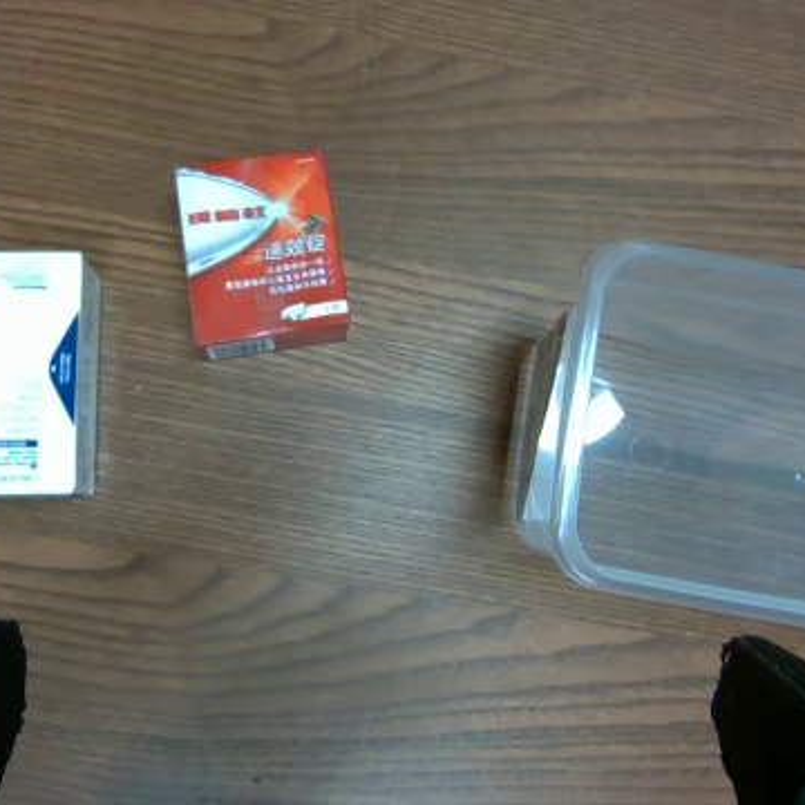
With respect to the fingers, the container at <774, 412> is located on the right.
The remaining forward travel before the fingers are even with the container at <774, 412> is twenty-seven centimetres.
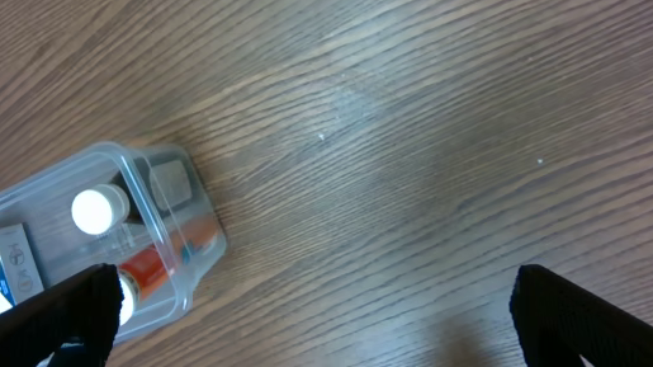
With respect to the fingers, the container at <166, 194> is located on the left.
The remaining forward travel before the fingers are even with the container at <166, 194> is nineteen centimetres.
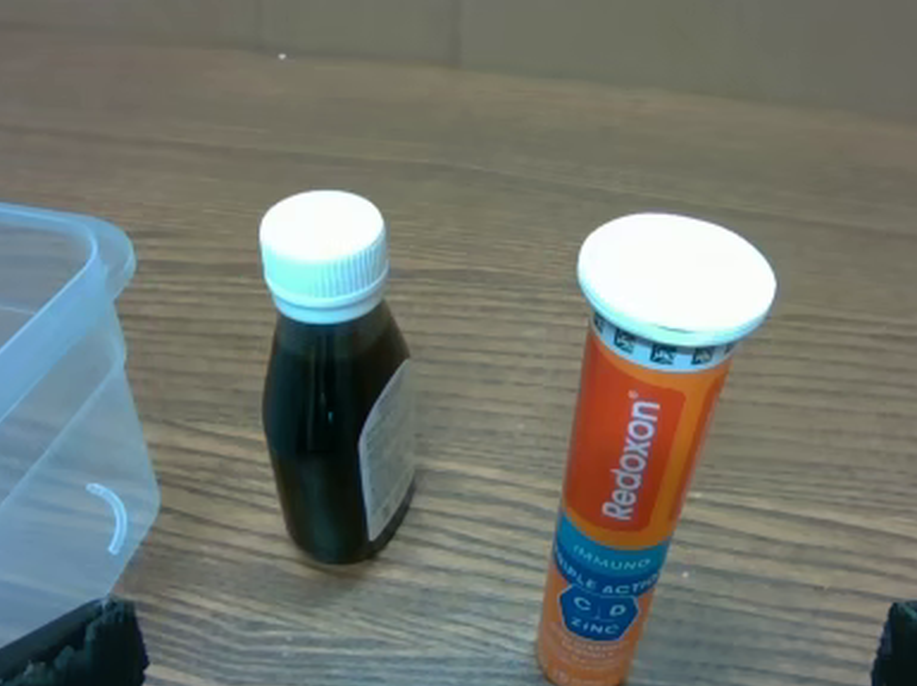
With respect to the fingers, the container at <677, 279> is located on the right.
The remaining forward travel before the fingers are even with the container at <677, 279> is five centimetres.
